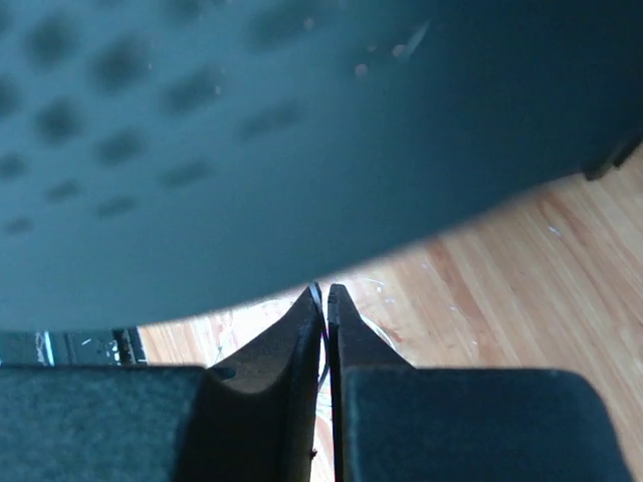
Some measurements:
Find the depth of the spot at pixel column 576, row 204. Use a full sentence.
Measured from the camera, the spot at pixel column 576, row 204 is 12.7in away.

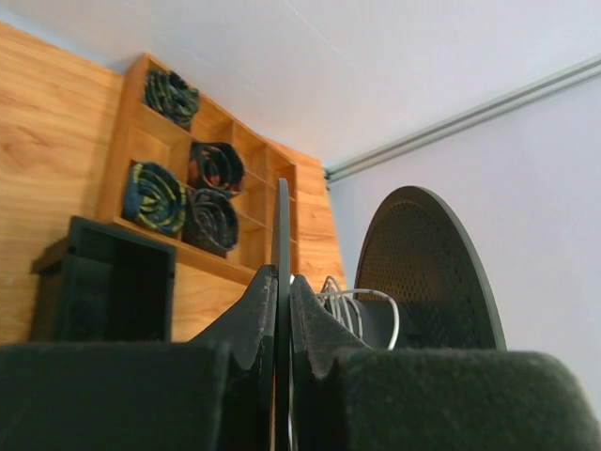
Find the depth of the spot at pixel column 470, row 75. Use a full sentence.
Measured from the camera, the spot at pixel column 470, row 75 is 29.8in away.

